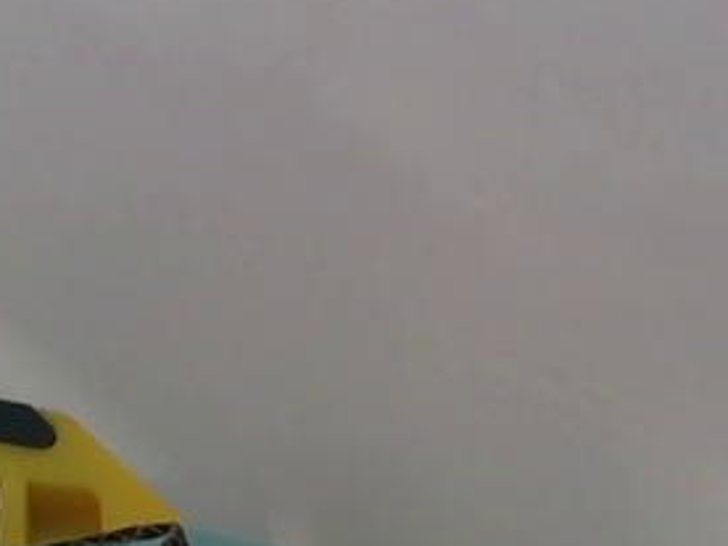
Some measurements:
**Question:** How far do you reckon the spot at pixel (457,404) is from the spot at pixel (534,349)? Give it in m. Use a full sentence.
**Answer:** The actual distance between the spot at pixel (457,404) and the spot at pixel (534,349) is close to 0.018m.

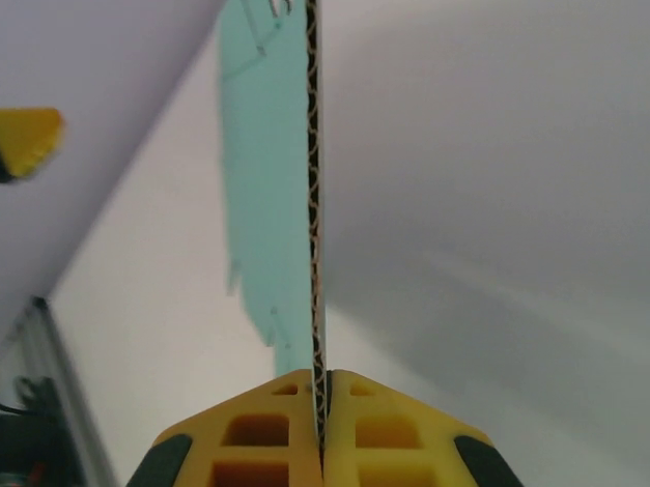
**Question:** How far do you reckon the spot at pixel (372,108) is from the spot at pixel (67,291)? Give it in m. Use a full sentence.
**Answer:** The actual distance between the spot at pixel (372,108) and the spot at pixel (67,291) is close to 0.598m.

